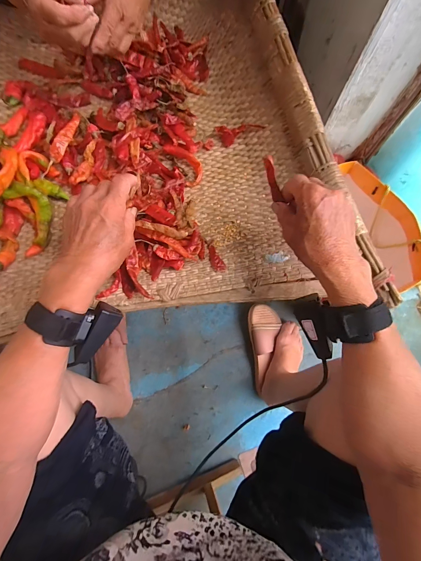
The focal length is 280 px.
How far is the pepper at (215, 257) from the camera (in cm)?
39.3
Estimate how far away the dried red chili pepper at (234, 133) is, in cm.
45.2
